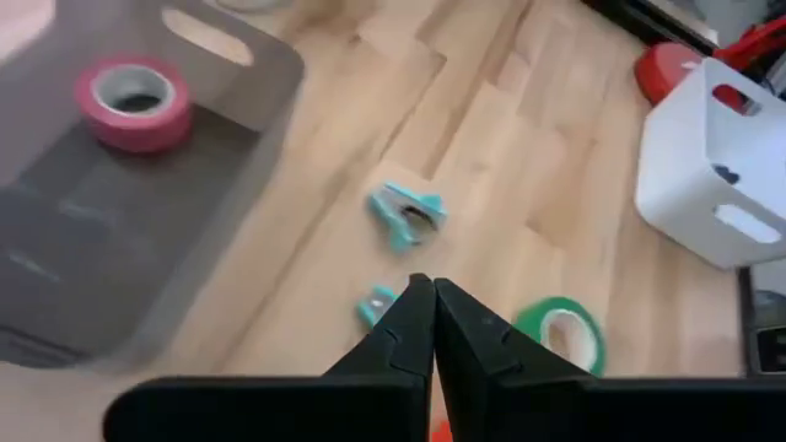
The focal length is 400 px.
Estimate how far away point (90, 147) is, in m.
0.263
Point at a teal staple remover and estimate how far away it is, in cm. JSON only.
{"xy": [399, 206], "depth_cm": 32.8}
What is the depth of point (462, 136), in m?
0.404
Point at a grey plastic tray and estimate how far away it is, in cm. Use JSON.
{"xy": [118, 221], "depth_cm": 25.0}
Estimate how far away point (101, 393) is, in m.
0.211
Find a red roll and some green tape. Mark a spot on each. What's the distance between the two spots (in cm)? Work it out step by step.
Red roll: at (132, 91), depth ≈ 27.2 cm
Green tape: at (558, 312), depth ≈ 32.0 cm
Difference in the image plane ≈ 35.3 cm
Depth difference = 32.0 - 27.2 = 4.8 cm
Straight-line distance = √(difference in the image plane² + depth difference²) = √(35.3² + 4.8²) = 35.6 cm
